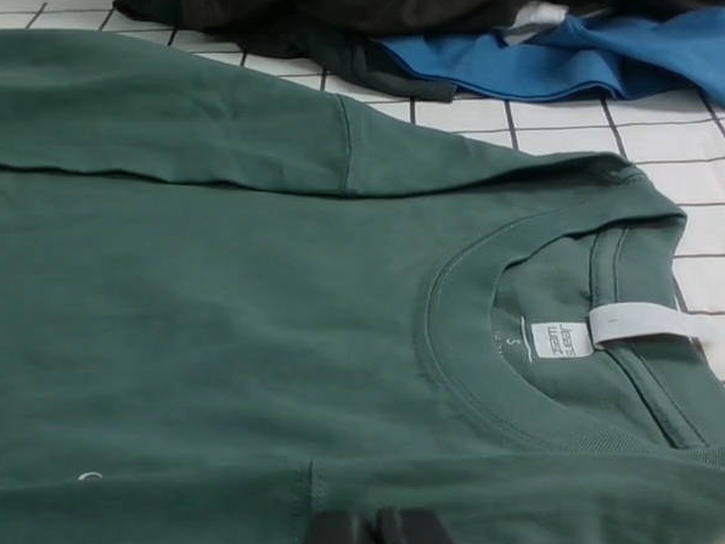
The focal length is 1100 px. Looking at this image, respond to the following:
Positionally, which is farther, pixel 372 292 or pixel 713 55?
pixel 713 55

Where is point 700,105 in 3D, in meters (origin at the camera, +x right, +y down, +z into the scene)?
(0.166, -0.082, 0.552)

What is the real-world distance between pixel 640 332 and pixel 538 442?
0.064 meters

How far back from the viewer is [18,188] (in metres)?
0.513

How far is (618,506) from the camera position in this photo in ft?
0.974

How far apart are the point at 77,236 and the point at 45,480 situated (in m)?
0.157

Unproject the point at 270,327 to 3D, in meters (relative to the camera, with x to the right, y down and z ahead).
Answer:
(-0.034, 0.021, 0.408)

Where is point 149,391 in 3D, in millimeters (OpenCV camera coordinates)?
(-74, 41, 377)

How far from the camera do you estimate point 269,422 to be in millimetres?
360

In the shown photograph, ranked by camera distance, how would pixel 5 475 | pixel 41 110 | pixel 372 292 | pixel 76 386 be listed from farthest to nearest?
pixel 41 110, pixel 372 292, pixel 76 386, pixel 5 475

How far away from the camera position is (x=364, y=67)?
1.952 feet

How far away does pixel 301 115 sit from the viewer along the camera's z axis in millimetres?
542

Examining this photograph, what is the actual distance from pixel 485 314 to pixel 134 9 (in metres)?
0.391

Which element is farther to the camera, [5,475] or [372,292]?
[372,292]

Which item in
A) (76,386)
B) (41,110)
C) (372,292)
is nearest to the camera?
(76,386)

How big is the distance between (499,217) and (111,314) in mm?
166

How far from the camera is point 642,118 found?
54.5 centimetres

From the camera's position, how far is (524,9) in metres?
0.600

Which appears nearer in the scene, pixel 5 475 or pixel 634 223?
pixel 5 475

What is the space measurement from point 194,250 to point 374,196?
0.087m

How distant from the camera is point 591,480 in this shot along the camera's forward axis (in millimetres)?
303

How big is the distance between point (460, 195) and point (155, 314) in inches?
5.90

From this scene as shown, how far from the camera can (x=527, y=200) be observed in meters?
0.479
